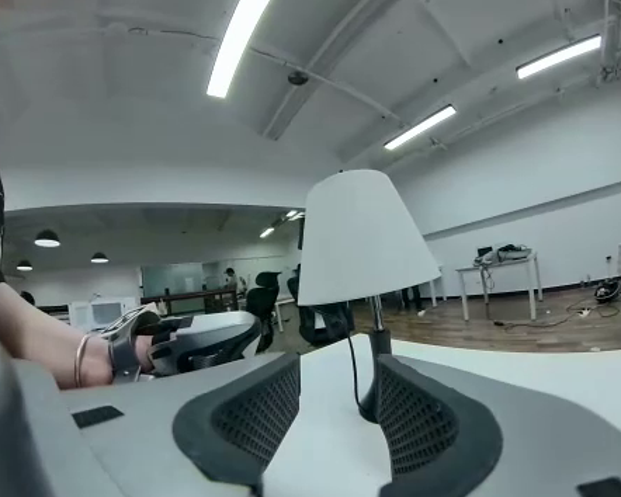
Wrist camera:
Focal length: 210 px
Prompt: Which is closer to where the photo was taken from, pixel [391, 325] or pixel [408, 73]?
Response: pixel [408, 73]

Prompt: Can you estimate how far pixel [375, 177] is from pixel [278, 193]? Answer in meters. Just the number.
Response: 3.45

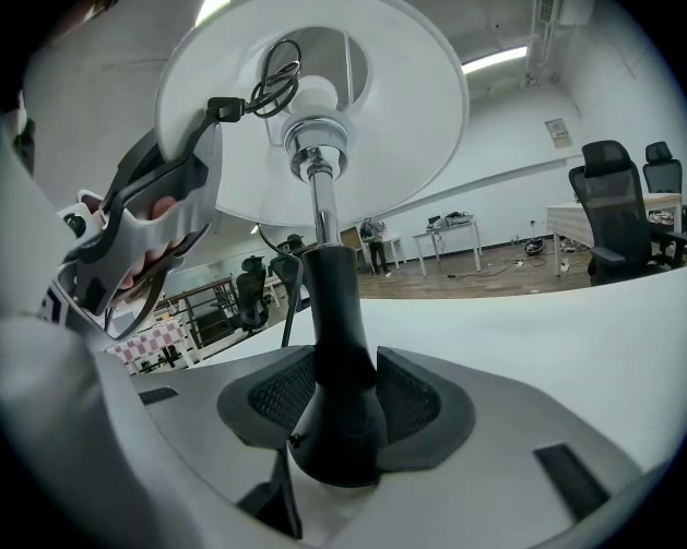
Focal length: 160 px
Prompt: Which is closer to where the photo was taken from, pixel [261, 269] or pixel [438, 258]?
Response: pixel [261, 269]

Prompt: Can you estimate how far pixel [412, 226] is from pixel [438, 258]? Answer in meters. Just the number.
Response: 1.15

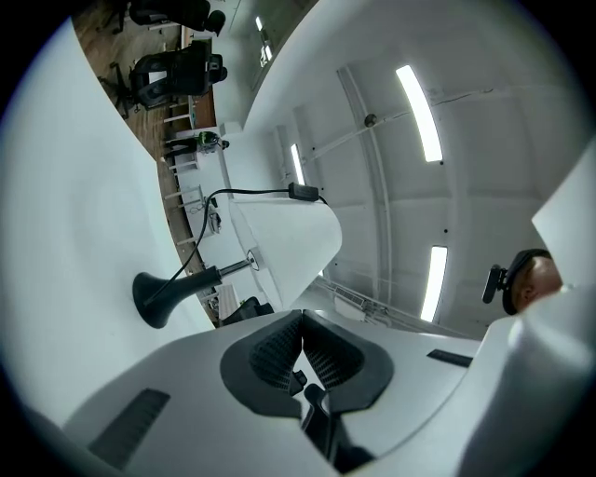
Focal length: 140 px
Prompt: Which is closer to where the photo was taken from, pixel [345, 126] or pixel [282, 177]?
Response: pixel [345, 126]

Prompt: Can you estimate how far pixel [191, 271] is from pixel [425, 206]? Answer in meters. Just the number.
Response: 4.54

